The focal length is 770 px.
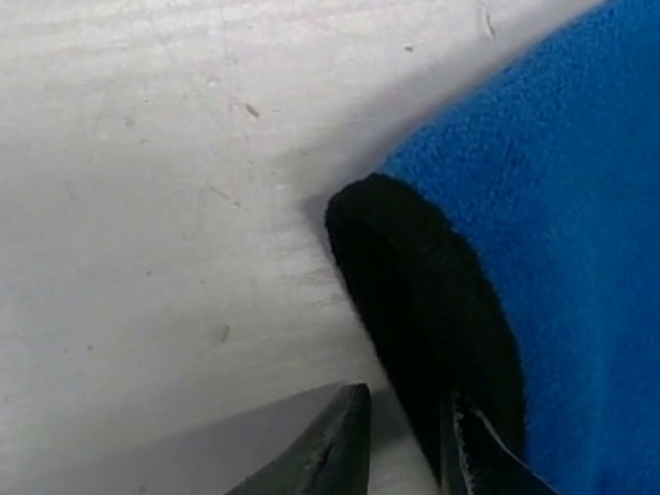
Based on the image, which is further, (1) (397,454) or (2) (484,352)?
(1) (397,454)

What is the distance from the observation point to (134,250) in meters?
0.14

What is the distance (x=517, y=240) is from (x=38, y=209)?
0.264 ft

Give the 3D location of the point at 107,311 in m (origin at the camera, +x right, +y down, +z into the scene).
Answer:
(-0.037, 0.011, 0.137)

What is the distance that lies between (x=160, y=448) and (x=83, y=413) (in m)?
0.01

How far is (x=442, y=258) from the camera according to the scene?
129 millimetres

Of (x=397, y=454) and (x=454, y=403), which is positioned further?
(x=397, y=454)

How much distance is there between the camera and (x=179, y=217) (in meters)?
0.14

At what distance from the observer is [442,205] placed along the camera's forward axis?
0.13m

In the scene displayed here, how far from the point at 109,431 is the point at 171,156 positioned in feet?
0.16

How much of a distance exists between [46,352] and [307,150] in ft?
0.18

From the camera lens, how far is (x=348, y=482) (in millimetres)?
107

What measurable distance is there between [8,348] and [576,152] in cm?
10.5

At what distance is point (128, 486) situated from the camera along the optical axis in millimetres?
142

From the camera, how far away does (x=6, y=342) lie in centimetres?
13.4

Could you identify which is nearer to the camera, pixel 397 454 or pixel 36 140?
pixel 36 140

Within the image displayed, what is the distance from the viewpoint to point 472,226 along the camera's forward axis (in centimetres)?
13.2

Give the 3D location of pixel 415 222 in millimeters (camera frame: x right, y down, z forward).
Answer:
(15, -4, 130)

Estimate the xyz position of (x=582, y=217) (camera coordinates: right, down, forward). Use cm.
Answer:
(4.8, -0.6, 14.2)

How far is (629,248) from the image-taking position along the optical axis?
0.15 metres
